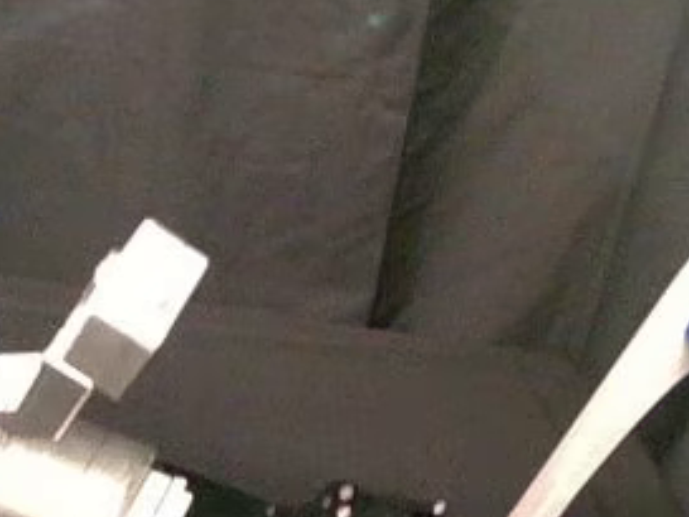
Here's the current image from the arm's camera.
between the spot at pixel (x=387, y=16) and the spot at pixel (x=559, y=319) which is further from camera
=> Between the spot at pixel (x=387, y=16) and the spot at pixel (x=559, y=319), the one lying at greater depth is the spot at pixel (x=559, y=319).
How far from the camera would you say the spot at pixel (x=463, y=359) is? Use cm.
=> The picture puts the spot at pixel (x=463, y=359) at a depth of 83.8 centimetres.
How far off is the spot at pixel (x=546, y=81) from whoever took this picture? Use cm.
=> The distance from the camera to the spot at pixel (x=546, y=81) is 78.2 centimetres.
